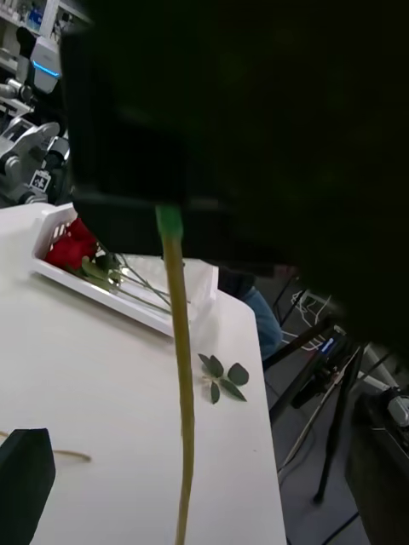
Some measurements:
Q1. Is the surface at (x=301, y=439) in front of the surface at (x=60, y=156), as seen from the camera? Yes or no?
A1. Yes

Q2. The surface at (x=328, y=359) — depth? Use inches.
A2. Approximately 45.5 inches

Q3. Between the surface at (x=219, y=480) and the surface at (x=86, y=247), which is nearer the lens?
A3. The surface at (x=219, y=480)

